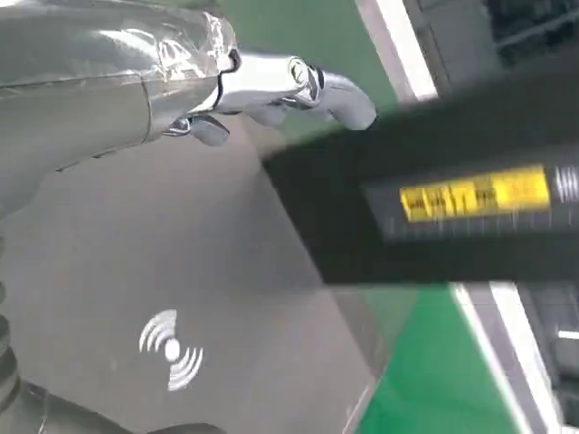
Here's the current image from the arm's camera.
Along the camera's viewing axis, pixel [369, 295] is 497 mm out.
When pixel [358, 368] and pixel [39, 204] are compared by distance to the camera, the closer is pixel [39, 204].
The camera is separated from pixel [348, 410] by 438 mm.
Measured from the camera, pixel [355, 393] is 451 mm away.
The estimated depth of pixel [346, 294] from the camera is 456 mm.
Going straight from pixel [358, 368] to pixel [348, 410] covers 49 mm.
